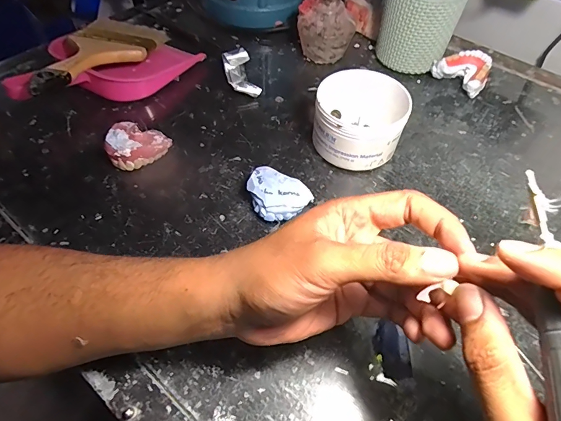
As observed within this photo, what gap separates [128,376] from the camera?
27.2 cm

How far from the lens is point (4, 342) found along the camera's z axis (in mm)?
229

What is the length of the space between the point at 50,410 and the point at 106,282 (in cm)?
99.1

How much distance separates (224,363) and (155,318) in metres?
0.083

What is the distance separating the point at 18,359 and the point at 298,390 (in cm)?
18.0

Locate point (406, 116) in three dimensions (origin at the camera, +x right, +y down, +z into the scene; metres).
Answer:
(0.121, -0.090, 0.365)

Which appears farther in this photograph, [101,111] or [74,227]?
[101,111]

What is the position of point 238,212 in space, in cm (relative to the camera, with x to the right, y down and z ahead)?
(-4.0, 0.2, 36.0)

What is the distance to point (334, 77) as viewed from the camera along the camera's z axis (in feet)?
1.248

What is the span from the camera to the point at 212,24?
0.578 m

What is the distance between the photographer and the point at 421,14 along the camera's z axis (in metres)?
0.433

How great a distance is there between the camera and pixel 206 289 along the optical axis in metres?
0.213

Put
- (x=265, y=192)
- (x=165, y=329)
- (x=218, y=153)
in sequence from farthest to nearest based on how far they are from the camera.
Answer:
(x=218, y=153) > (x=265, y=192) > (x=165, y=329)

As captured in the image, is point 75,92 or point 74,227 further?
point 75,92

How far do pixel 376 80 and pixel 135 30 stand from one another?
0.344m

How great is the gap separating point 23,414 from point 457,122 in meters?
1.146

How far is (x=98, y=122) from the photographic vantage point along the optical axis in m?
0.437

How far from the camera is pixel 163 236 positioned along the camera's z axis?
1.123 feet

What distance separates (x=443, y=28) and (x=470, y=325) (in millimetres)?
402

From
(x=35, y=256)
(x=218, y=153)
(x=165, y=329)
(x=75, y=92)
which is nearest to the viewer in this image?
(x=165, y=329)

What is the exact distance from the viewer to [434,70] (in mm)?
485

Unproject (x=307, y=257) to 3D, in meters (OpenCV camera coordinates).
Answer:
(0.014, 0.024, 0.192)
